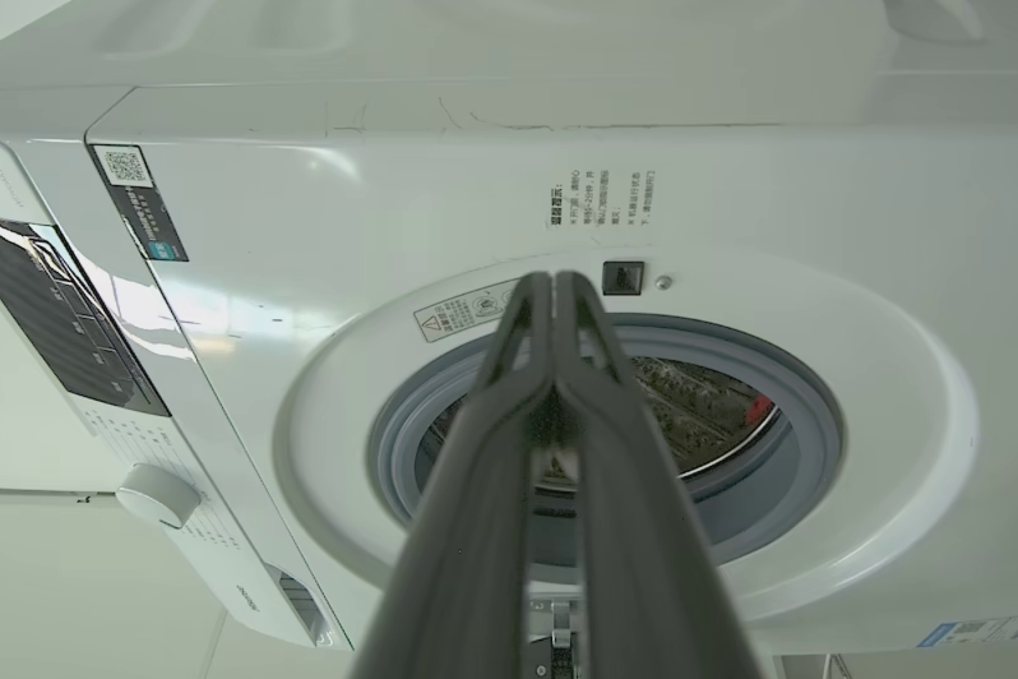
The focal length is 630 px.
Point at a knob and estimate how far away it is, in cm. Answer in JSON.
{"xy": [156, 495], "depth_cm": 44.0}
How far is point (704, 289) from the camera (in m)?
0.346
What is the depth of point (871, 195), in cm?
28.5
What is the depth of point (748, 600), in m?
0.586
